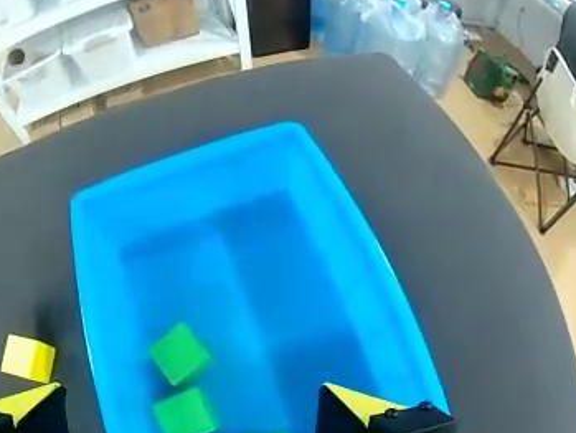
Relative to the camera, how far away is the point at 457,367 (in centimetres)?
23.0

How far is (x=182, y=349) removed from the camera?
7.57 inches

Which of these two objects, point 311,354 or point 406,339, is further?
point 311,354

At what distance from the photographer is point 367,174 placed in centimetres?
31.7

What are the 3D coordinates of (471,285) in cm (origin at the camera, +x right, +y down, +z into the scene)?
(16.0, 5.1, 26.7)

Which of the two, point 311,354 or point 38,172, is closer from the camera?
point 311,354

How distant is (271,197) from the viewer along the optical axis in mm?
286

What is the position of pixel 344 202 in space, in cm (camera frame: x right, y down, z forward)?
(3.4, -0.9, 21.0)

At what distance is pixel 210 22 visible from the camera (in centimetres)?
152.4

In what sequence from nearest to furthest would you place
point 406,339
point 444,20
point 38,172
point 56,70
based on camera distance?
point 406,339 → point 38,172 → point 56,70 → point 444,20

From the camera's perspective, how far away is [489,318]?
25.3 centimetres

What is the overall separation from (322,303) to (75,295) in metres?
0.196

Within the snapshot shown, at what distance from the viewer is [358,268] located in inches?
8.33

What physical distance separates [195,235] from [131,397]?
135 mm

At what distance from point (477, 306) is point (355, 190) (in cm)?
14.6

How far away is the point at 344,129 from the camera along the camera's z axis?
0.346 metres

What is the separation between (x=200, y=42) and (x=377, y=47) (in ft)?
2.545

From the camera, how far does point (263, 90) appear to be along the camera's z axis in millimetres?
374

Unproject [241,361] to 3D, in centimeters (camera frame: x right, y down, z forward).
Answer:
(-2.9, 9.7, 22.0)

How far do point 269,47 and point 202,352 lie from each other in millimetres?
1676

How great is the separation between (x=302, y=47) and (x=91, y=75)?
3.362 feet

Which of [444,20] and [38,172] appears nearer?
[38,172]

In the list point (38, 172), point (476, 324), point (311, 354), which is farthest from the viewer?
point (38, 172)
